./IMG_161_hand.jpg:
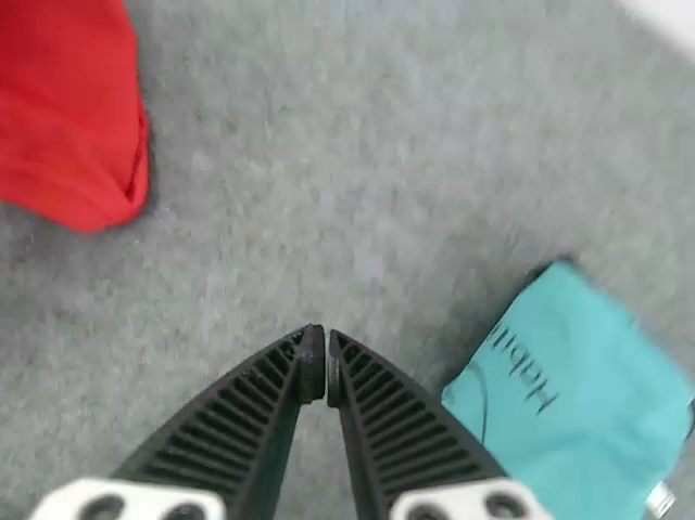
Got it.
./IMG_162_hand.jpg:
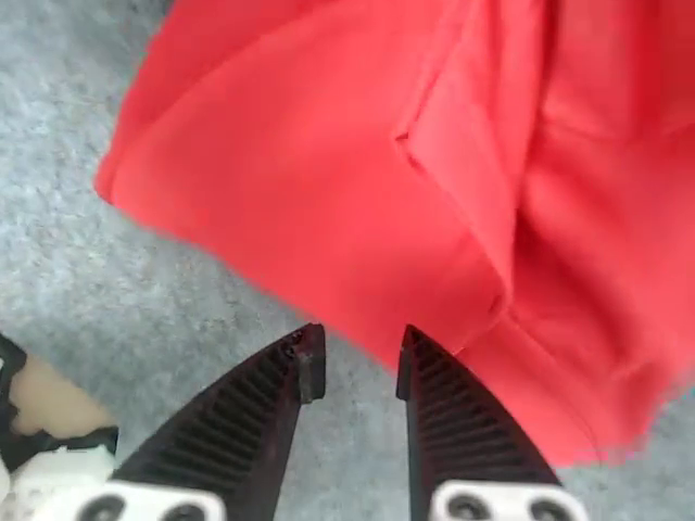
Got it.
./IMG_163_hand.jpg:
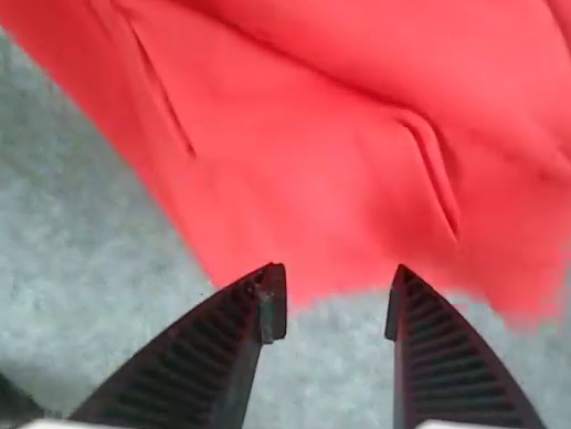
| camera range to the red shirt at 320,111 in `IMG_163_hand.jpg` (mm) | 165 |
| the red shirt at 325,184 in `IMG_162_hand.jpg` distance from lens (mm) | 147 |
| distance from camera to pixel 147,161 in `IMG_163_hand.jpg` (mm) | 187 |
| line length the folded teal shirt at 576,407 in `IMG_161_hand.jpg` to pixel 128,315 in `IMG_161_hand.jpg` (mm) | 281 |
